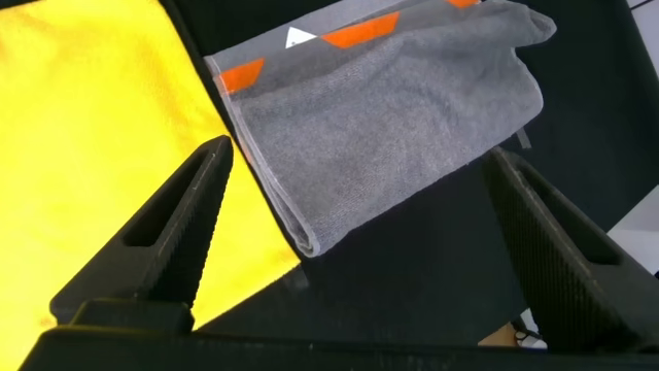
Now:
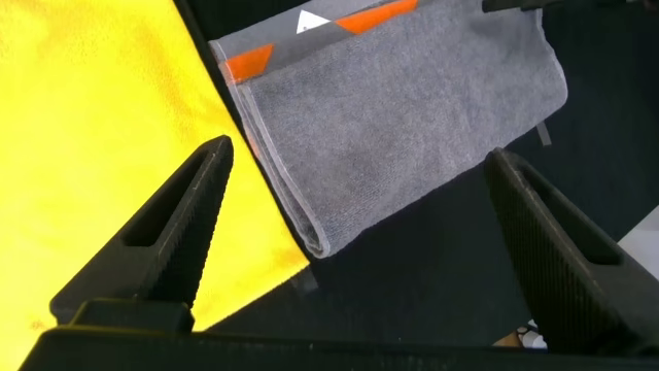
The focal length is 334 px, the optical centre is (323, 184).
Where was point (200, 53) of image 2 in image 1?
[196, 67]
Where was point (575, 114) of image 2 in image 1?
[551, 121]
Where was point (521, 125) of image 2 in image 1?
[500, 133]
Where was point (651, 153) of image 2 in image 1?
[625, 157]
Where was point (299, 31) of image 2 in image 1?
[287, 46]
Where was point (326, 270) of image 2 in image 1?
[317, 269]
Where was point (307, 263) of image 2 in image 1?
[298, 262]
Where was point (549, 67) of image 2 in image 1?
[523, 80]
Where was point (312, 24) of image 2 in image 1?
[300, 39]
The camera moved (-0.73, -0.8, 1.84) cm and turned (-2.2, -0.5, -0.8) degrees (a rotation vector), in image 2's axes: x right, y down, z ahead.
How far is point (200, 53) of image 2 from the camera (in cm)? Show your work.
Match in image 1: (196, 67)
Lens distortion: small
Corrected for the turn = (196, 67) rotated by (2.2, 0.5, 0.8) degrees = (199, 51)
Disparity in y = 51 - 53 = -2 px, too small to triangulate
Depth: about 24.9 cm
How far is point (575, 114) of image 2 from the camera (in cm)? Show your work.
Match in image 1: (551, 121)
Lens distortion: small
Corrected for the turn = (551, 121) rotated by (2.2, 0.5, 0.8) degrees = (558, 110)
Disparity in x = 558 - 575 = -17 px
Pixels from centre = 558 - 323 = 235 px
Depth = (focal length * move right - pixels from centre * move ahead) / disparity = (334 * (-0.73) - 235 * 1.84) / (-17) = (-243.82 - 432.4) / (-17) = -676.22 / (-17) = 39.8 cm
